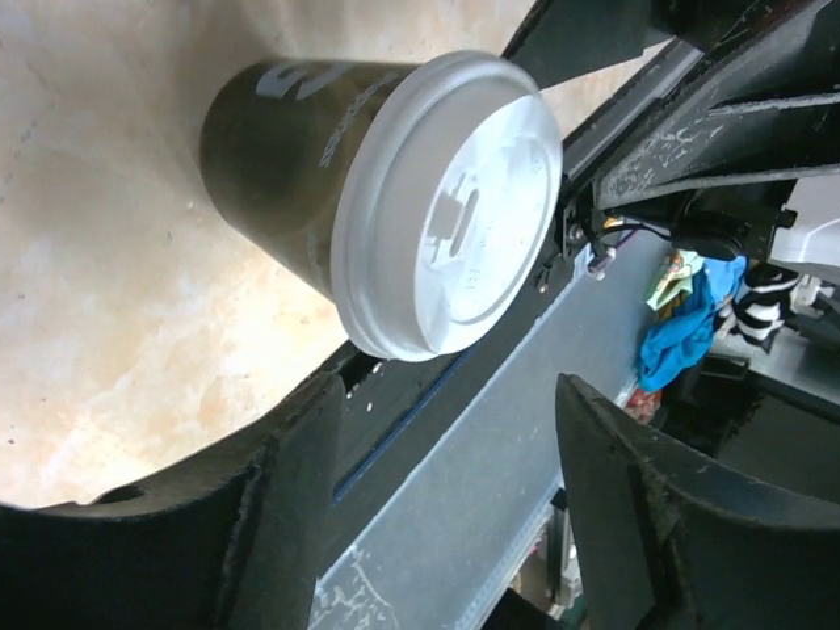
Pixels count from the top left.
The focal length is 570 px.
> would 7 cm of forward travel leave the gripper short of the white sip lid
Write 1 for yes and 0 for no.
0
